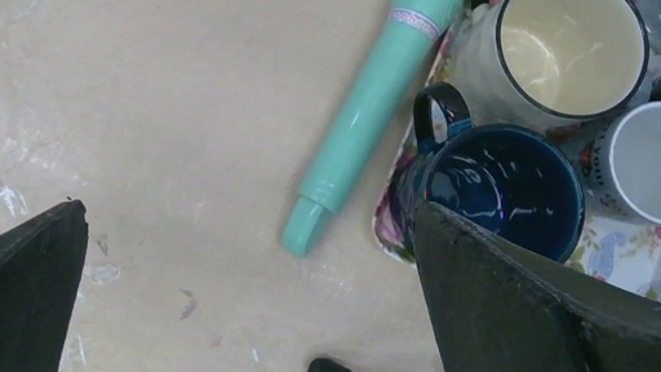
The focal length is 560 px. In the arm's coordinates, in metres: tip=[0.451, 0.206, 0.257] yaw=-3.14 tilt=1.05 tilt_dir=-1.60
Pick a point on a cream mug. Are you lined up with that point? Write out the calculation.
Cream mug: at (549, 66)
Going straight down, the gripper lands at: (231, 265)
Offset right in the image: about 0.223 m
Offset up in the image: about 0.138 m
Image right, in the arm's axes = (cos(yaw), sin(yaw)) = (cos(-3.14), sin(-3.14)) = (-1.000, -0.002)
Image up, in the arm's axes = (-sin(yaw), cos(yaw)) = (0.002, -1.000)
Move = offset right * image right + offset up * image up = 0.223 * (-1.000, -0.002) + 0.138 * (0.002, -1.000) = (-0.223, -0.138) m
Goal = tip + move = (0.451, 0.206) + (-0.223, -0.138) = (0.228, 0.068) m
Distance to move = sqrt((-0.223)^2 + (-0.138)^2) = 0.262 m
Lined up (within 0.02 m)? 0.262 >= 0.02, so no
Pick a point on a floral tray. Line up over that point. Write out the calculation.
Floral tray: at (635, 257)
Going straight down, the gripper lands at: (231, 265)
Offset right in the image: about 0.283 m
Offset up in the image: about 0.005 m
Image right, in the arm's axes = (cos(yaw), sin(yaw)) = (cos(-3.14), sin(-3.14)) = (-1.000, -0.002)
Image up, in the arm's axes = (-sin(yaw), cos(yaw)) = (0.002, -1.000)
Move = offset right * image right + offset up * image up = 0.283 * (-1.000, -0.002) + 0.005 * (0.002, -1.000) = (-0.283, -0.006) m
Goal = tip + move = (0.451, 0.206) + (-0.283, -0.006) = (0.168, 0.200) m
Distance to move = sqrt((-0.283)^2 + (-0.006)^2) = 0.283 m
Already lined up (within 0.02 m)? 0.283 >= 0.02, so no
